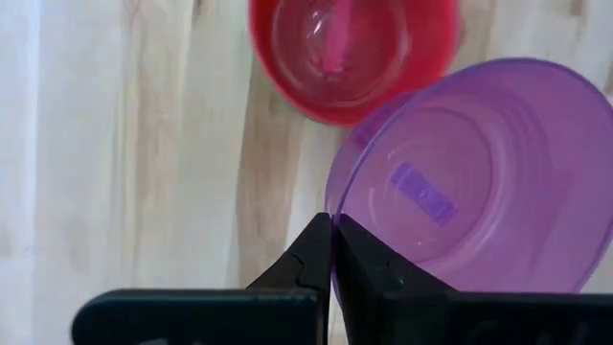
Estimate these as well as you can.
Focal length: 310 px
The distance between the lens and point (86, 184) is 22.0 cm.
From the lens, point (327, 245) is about 7.9 cm away.
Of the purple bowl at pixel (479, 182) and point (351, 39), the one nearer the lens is the purple bowl at pixel (479, 182).
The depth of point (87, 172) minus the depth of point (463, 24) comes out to -3.9 cm.
